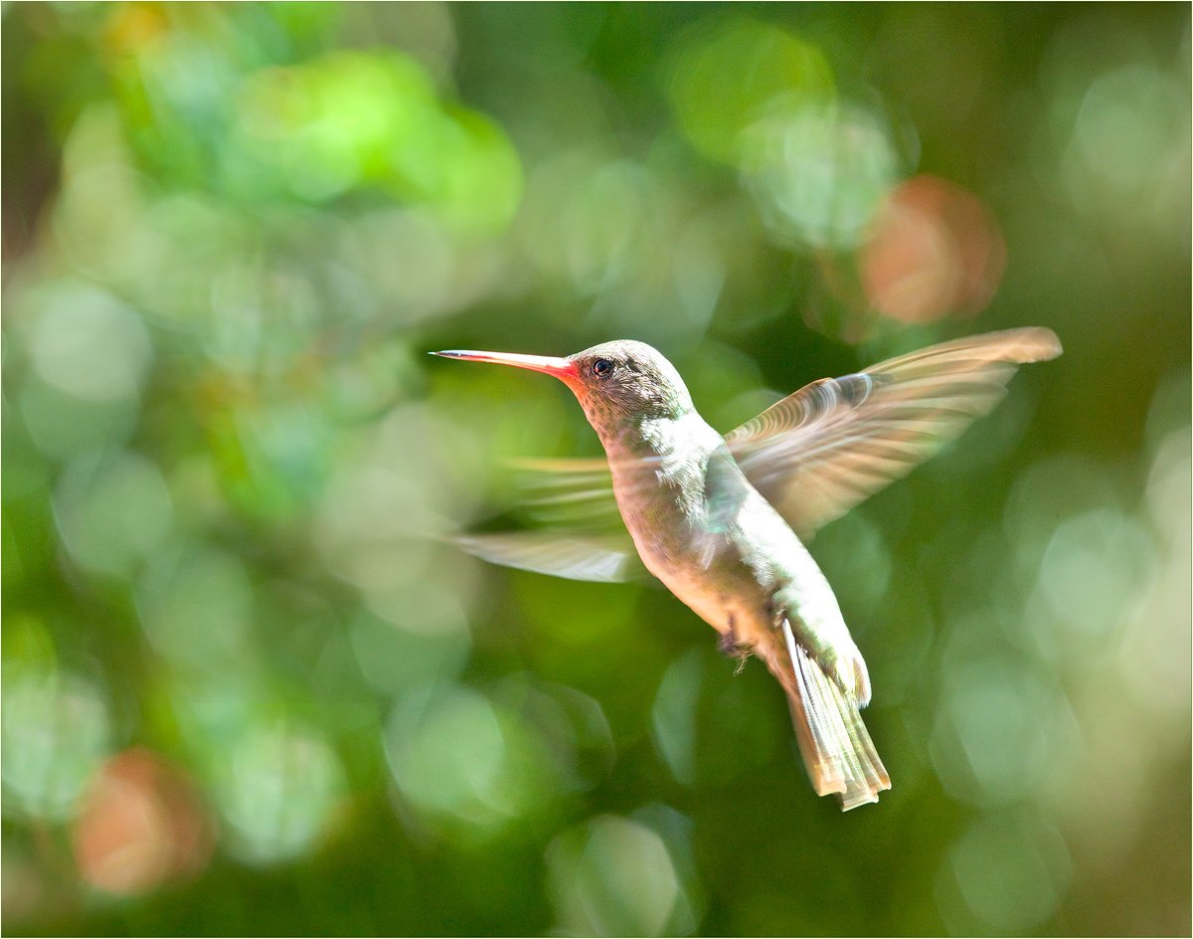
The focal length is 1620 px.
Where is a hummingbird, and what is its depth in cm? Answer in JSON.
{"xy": [757, 508], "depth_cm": 24.2}
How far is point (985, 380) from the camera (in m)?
0.20
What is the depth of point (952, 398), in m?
0.21
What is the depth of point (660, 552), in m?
0.22
